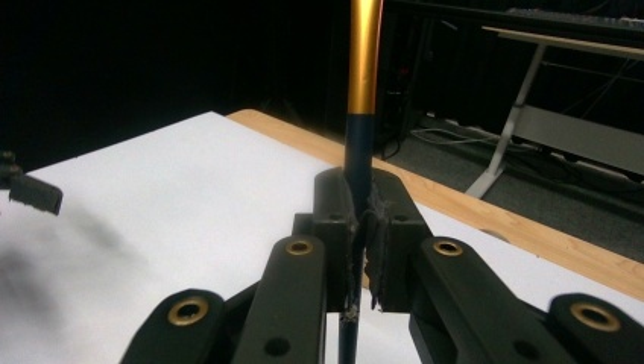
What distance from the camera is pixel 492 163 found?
1664 millimetres

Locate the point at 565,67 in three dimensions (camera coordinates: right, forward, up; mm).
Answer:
(1137, 1524, 532)

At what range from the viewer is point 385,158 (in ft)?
5.958

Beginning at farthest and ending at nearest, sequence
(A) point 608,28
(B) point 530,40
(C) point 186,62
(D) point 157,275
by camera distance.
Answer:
1. (C) point 186,62
2. (B) point 530,40
3. (A) point 608,28
4. (D) point 157,275

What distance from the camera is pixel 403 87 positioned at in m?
1.673

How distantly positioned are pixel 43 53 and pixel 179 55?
1.378 ft

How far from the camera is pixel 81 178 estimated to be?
457 mm

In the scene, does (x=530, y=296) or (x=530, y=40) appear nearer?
(x=530, y=296)

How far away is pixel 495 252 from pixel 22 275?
1.642ft

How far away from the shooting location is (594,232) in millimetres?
1404

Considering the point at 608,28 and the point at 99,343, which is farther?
the point at 608,28

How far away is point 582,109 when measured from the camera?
1.593 meters

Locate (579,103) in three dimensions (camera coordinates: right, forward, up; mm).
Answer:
(1251, 1588, 377)

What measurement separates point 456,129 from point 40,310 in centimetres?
223.6

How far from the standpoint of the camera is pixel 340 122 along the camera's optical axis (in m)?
1.657

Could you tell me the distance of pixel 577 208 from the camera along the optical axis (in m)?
1.535

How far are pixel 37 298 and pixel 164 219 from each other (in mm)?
136
